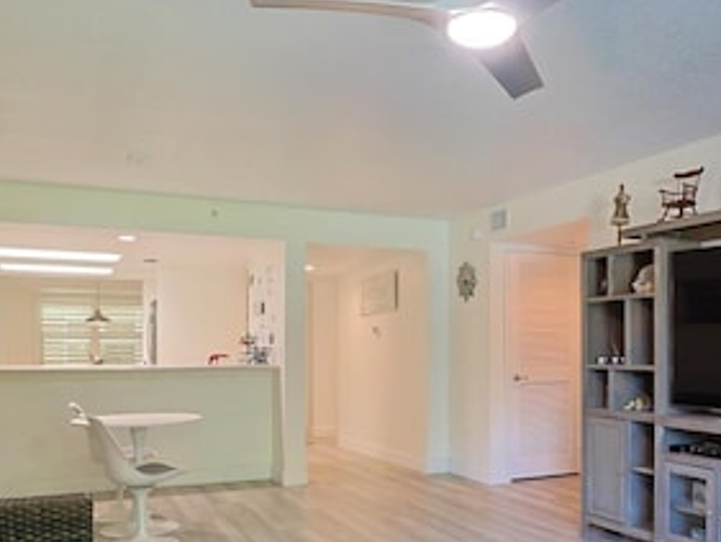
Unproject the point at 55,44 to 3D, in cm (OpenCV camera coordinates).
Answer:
(-122, -91, 326)

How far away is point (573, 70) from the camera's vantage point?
3.29m

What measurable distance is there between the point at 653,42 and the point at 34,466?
5503 mm

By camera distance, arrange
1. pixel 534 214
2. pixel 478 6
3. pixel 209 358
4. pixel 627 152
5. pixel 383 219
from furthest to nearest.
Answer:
pixel 209 358 → pixel 383 219 → pixel 534 214 → pixel 627 152 → pixel 478 6

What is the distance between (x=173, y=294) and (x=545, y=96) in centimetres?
691

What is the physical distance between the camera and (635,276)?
4.41 m

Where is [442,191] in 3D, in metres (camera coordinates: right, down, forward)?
(0.68, -0.61, 5.76)

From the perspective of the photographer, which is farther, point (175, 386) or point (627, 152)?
point (175, 386)

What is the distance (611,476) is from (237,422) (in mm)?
3633

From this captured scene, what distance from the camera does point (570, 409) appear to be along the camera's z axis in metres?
6.52

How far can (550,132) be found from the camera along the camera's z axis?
165 inches

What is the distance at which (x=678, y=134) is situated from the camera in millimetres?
4122

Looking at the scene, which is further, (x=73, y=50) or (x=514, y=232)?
(x=514, y=232)

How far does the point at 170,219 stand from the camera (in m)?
6.16

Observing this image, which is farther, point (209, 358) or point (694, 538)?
point (209, 358)

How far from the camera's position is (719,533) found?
10.8 feet

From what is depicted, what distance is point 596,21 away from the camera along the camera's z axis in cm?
281

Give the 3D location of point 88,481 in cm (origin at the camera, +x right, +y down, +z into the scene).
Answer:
(-220, 176, 618)

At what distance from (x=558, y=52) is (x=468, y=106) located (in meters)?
0.74

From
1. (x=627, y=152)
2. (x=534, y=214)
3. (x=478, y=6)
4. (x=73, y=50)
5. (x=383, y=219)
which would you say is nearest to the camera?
(x=478, y=6)

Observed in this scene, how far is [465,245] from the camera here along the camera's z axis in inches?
264

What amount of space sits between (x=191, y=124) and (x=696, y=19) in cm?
268

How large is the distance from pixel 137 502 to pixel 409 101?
9.33 feet
